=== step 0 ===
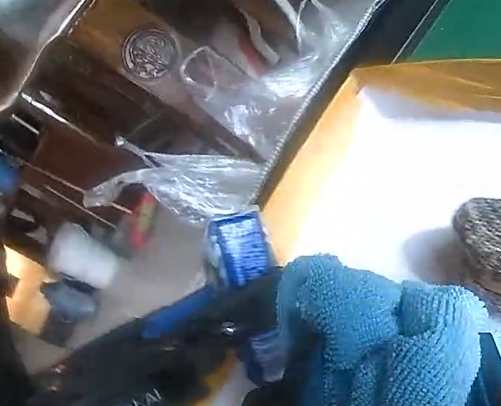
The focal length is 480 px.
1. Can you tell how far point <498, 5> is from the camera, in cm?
27
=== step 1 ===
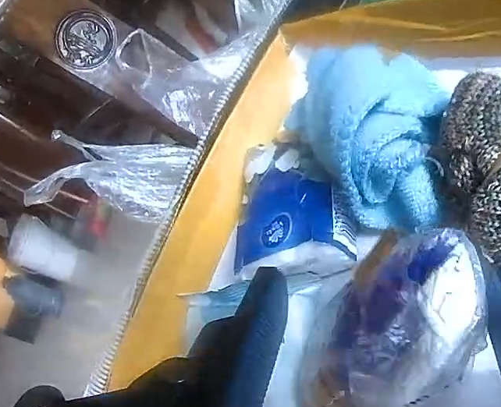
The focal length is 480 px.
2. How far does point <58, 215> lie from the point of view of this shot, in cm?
272
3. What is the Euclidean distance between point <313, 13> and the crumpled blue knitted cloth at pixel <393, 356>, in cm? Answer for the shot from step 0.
80
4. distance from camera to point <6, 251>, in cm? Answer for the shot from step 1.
279
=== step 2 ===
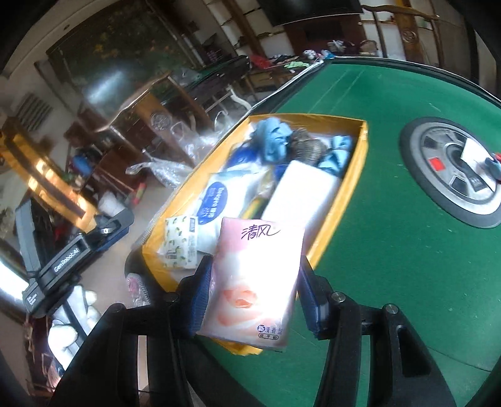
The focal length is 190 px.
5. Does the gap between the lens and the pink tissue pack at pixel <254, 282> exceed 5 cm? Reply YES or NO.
YES
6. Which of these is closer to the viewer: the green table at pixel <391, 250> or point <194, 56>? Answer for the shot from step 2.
green table at pixel <391, 250>
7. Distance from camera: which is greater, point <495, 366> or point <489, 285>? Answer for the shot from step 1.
point <495, 366>
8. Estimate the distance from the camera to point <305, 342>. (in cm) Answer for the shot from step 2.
14
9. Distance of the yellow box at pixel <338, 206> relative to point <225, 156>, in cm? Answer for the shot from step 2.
22
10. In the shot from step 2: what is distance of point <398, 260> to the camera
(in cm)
15
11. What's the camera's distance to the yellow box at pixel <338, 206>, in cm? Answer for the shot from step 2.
17
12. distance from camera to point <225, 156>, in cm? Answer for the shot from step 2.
32
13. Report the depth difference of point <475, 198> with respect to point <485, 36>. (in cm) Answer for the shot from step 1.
-4
